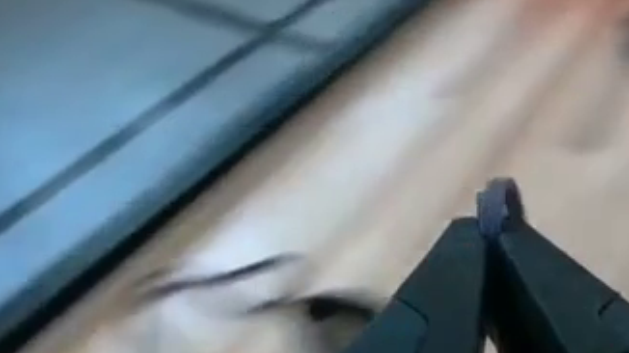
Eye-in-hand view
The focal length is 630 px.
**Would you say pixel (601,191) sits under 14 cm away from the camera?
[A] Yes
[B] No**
B

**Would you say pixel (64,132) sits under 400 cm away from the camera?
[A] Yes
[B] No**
A

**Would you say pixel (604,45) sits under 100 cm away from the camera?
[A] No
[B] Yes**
B

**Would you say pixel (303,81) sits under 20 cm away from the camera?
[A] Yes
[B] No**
B

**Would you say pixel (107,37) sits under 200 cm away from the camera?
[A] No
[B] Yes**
A

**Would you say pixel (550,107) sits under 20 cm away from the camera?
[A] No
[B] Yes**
A

